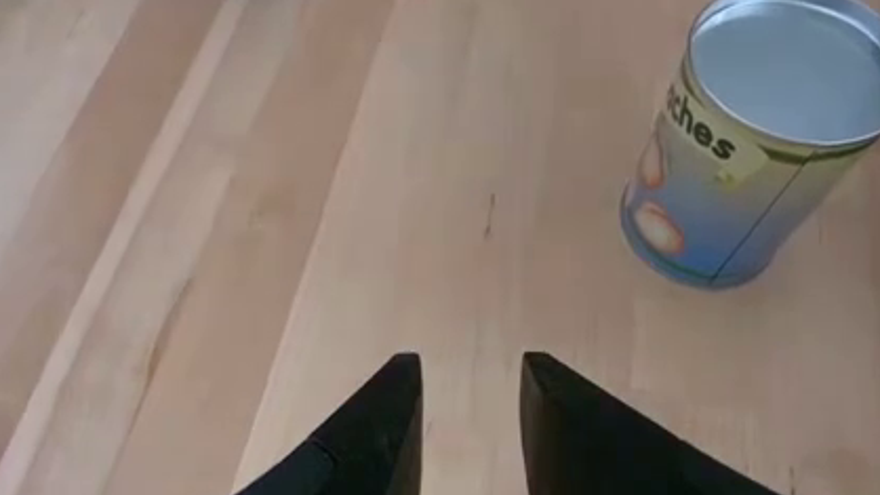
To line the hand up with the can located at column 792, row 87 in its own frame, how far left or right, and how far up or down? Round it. 11 centimetres to the right, 3 centimetres up
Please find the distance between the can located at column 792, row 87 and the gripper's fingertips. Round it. 16 centimetres
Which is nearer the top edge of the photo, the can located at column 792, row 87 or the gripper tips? the can located at column 792, row 87
